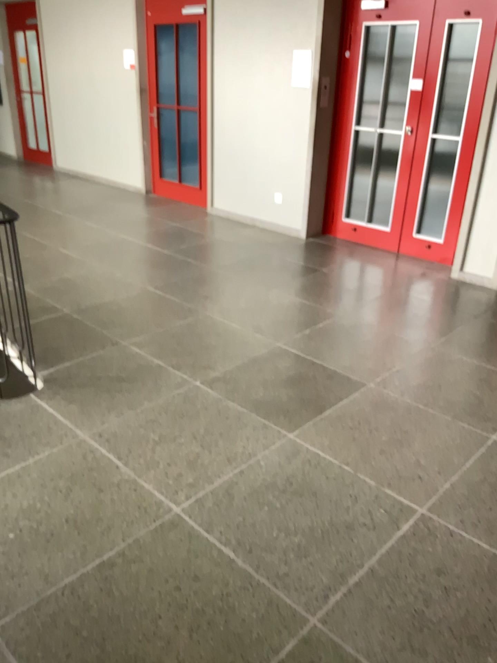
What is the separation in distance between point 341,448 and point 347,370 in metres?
0.74

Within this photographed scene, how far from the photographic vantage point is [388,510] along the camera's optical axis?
2.19m

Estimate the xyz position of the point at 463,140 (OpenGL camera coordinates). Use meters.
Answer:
(1.76, 1.50, -4.54)

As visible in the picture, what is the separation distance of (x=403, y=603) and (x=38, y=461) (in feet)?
5.13

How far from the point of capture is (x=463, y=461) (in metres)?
2.48

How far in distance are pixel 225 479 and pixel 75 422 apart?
2.71ft

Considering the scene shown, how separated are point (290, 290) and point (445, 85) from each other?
2.28 m

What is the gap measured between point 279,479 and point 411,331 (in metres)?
1.77

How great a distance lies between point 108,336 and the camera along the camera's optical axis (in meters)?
3.48

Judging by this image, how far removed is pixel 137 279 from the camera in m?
4.42

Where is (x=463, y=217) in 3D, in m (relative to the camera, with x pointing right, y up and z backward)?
(1.79, 0.88, -4.62)

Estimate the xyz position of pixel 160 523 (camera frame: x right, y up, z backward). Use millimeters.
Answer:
(-328, -750, -2104)

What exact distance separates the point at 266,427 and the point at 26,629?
1.33 metres

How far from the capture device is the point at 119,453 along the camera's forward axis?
2475 mm

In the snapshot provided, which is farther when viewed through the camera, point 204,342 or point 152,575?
point 204,342

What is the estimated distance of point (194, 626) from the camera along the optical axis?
5.60ft

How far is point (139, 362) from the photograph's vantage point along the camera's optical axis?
3.20m

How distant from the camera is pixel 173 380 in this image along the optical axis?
3039 mm

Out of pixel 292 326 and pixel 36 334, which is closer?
pixel 36 334

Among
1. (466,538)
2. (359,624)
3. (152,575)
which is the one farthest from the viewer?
(466,538)

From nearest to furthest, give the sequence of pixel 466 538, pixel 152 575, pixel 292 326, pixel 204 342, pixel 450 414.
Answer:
pixel 152 575 < pixel 466 538 < pixel 450 414 < pixel 204 342 < pixel 292 326

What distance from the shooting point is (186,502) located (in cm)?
221

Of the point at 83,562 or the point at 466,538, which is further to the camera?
the point at 466,538
